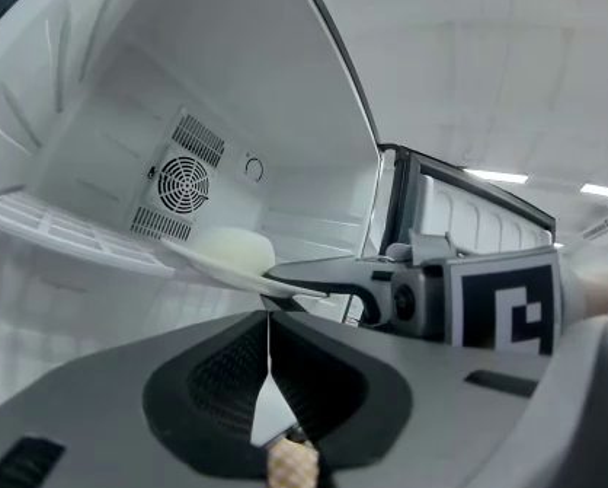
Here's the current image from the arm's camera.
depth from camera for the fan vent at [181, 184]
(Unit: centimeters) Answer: 25.9 cm.
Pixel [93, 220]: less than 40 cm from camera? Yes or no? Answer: Yes.
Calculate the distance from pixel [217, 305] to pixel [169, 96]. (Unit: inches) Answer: 13.7 in.
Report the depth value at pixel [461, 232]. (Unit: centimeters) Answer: 33.0 cm.
